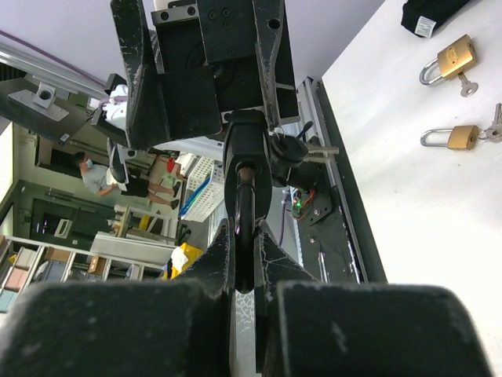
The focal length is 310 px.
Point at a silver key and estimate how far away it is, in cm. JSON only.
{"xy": [469, 88], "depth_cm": 39.2}
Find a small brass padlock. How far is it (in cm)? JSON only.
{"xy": [463, 139], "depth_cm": 36.6}
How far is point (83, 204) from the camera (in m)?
4.483
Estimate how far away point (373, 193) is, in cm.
48.3
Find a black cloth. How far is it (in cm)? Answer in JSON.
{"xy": [438, 11], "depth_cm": 44.8}
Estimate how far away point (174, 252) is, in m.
3.487
